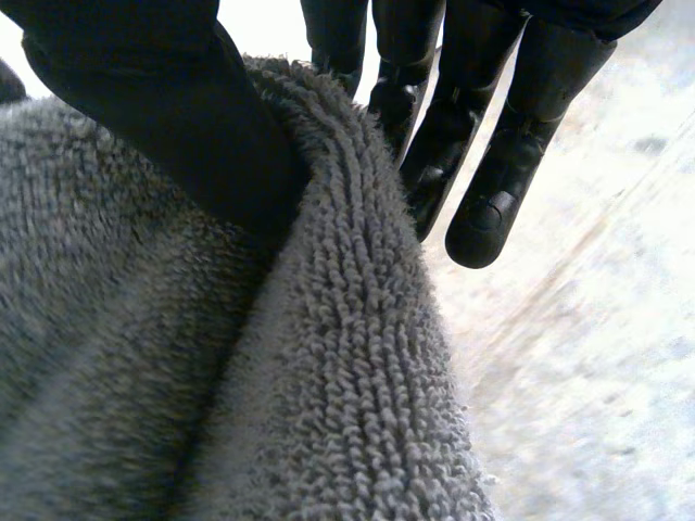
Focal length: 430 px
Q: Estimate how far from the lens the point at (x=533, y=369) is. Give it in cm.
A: I'd estimate 57.0 cm.
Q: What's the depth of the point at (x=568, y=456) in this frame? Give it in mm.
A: 504 mm or so.
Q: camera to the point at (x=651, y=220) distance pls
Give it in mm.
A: That's 623 mm.
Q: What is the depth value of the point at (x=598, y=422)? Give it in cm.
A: 51.6 cm or so.
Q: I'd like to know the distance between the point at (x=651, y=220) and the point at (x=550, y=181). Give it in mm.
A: That's roughly 159 mm.
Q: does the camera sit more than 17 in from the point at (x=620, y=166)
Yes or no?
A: Yes.
